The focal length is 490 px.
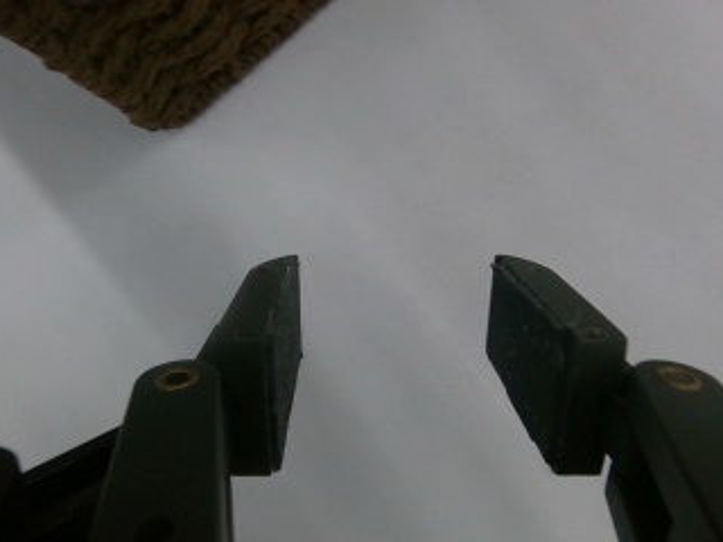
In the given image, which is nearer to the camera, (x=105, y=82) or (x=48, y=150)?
(x=105, y=82)

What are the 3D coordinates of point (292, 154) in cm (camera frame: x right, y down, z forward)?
(-2.3, -3.9, 16.3)

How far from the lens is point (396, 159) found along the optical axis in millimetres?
164

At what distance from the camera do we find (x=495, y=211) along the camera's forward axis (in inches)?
6.50

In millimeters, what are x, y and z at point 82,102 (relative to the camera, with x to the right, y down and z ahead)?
(-93, -56, 162)

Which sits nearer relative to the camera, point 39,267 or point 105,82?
point 105,82

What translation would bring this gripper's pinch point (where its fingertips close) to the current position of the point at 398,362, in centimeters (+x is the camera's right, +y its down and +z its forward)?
(0.4, 2.4, 5.3)

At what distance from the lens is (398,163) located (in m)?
0.164

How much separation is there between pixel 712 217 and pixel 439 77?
104mm

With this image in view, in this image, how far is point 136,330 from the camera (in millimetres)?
163

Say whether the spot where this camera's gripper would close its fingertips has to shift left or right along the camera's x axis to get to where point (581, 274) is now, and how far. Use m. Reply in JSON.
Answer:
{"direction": "right", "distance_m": 0.066}

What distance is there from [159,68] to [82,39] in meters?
0.025

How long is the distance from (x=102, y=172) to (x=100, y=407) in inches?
3.10

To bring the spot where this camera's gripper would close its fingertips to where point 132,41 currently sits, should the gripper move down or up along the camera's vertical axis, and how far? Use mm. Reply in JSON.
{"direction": "up", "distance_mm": 60}

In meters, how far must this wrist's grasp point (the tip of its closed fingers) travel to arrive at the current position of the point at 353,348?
0.057

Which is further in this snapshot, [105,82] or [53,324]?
[53,324]

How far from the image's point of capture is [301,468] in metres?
0.165

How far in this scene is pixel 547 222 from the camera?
165mm

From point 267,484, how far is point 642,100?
181 millimetres

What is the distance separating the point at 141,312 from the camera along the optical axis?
0.163 metres

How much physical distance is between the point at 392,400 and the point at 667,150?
126mm

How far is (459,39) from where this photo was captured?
164mm

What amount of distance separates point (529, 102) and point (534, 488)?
13.1cm

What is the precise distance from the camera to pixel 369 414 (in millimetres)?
165

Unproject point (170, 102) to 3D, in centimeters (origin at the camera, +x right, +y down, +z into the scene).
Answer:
(-5.7, -5.0, 14.5)
